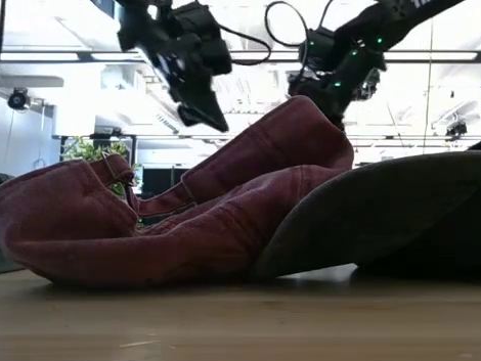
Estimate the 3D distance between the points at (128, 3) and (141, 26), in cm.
3.2
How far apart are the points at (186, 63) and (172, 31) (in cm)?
13.2
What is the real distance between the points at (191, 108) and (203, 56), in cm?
7.9
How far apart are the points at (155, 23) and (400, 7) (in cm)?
38.4
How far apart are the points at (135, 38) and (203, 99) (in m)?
0.156
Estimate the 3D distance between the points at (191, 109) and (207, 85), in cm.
5.5
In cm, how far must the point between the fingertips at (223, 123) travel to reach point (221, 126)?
1.0
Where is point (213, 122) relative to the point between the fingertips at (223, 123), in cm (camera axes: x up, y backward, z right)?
0.3, -1.0, -1.7
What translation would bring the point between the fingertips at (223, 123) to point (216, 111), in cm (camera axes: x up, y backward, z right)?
1.4, 1.4, -0.7
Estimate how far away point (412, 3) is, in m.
0.525
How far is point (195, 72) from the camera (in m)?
0.462
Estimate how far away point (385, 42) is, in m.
0.562
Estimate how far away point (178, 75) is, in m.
0.473
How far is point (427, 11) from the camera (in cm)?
52.6
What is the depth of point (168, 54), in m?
0.415
